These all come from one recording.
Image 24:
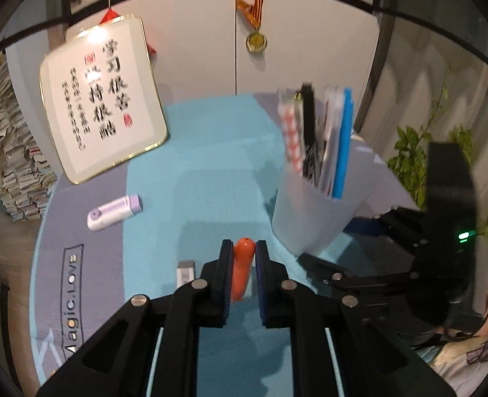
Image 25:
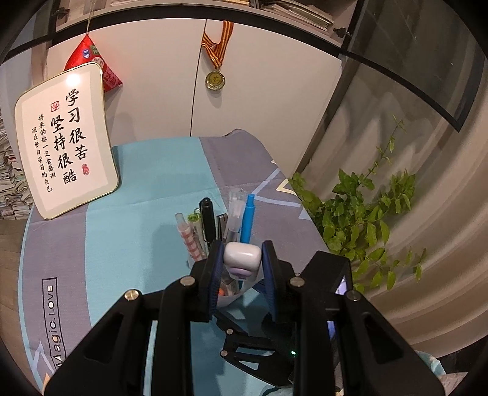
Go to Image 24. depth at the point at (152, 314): 6.4 cm
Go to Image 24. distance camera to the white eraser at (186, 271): 16.1 cm
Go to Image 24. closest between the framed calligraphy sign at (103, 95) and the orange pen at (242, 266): the orange pen
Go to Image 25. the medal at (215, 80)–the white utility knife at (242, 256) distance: 53.1 cm
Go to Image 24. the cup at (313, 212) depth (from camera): 12.6 cm
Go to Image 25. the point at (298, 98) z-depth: 61.0 cm
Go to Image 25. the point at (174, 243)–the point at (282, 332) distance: 21.0 cm
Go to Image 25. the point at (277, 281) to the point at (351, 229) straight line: 58.1 cm
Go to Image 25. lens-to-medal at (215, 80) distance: 46.8 cm
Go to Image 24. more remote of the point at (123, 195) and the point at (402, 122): the point at (402, 122)
